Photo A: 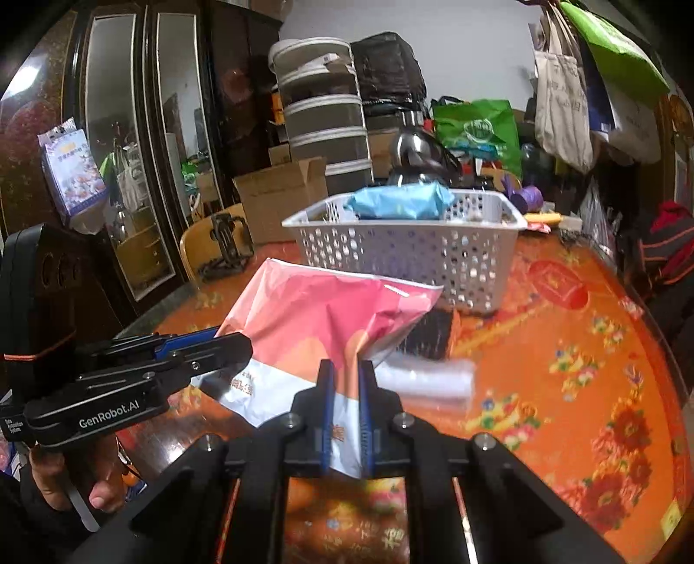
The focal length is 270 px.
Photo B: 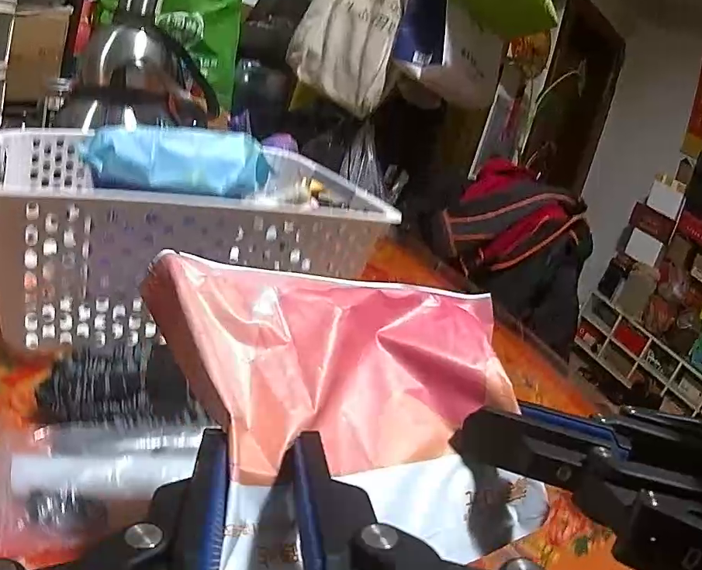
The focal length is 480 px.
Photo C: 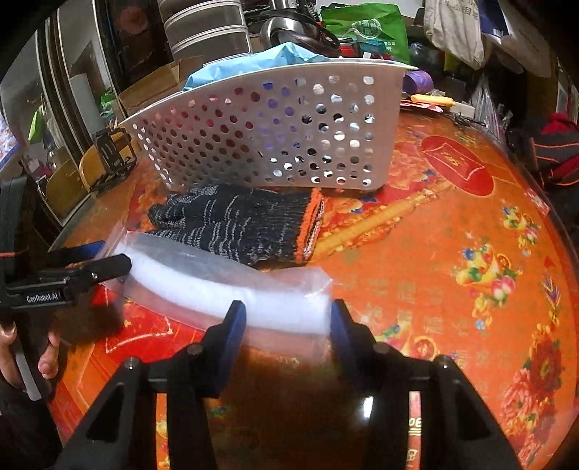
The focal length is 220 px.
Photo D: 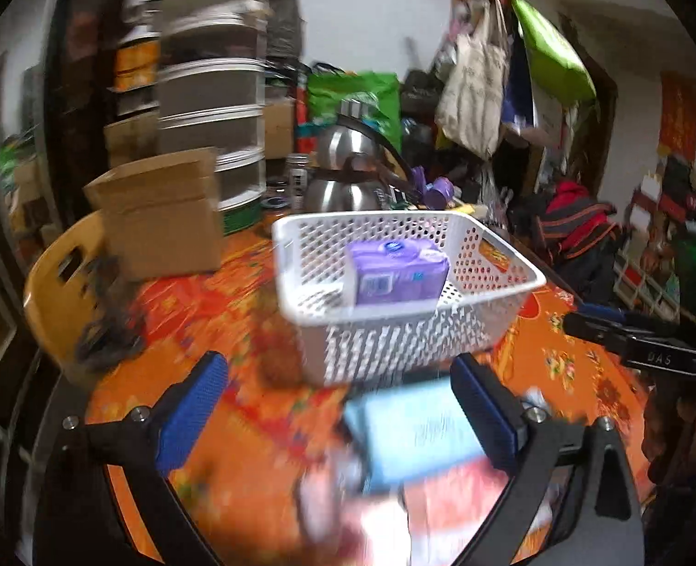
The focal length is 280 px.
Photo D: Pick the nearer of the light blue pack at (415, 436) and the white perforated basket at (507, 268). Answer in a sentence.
Depth-wise, of the light blue pack at (415, 436) and the white perforated basket at (507, 268), the nearer is the light blue pack.
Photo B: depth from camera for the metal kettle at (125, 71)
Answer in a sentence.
Looking through the camera, the metal kettle at (125, 71) is about 44.3cm away.
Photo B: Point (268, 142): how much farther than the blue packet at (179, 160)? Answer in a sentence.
Point (268, 142) sits deeper in the scene than the blue packet at (179, 160), by 43.9cm.
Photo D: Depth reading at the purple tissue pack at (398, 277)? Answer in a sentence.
The distance between the lens and the purple tissue pack at (398, 277) is 31.1cm.
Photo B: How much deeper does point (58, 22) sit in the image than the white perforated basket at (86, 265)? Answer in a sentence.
How much farther point (58, 22) is than the white perforated basket at (86, 265) from the camera: 52.5cm.
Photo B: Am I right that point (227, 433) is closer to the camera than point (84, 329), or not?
yes
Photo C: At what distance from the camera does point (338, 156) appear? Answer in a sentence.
Point (338, 156) lies at roughly 16.7cm from the camera.
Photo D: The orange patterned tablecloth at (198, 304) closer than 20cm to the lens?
no
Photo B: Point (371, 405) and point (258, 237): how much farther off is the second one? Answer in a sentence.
Depth-wise, point (258, 237) exceeds point (371, 405) by 15.1cm.
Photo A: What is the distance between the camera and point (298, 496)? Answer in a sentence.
Point (298, 496) lies at roughly 16.1cm from the camera.
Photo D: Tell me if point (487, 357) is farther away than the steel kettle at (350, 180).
no
